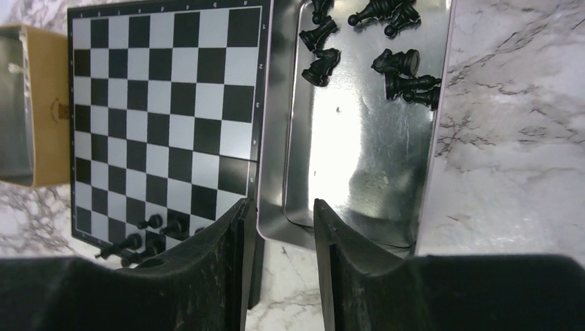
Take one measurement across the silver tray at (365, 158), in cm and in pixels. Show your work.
Physical size: about 12.3 cm
Opposite edges: (264, 114), (432, 129)
Apparent size = sqrt((432 - 264)^2 + (129 - 114)^2) = 169 px
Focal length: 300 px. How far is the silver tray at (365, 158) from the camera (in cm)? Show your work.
Depth = focal length * physical size / apparent size = 300 * 12.3 / 169 = 21.8 cm
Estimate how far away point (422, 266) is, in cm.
3.3
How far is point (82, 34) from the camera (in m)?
0.339
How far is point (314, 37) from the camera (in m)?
0.231
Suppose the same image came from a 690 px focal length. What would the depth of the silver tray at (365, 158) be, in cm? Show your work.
Depth = focal length * physical size / apparent size = 690 * 12.3 / 169 = 50.2 cm
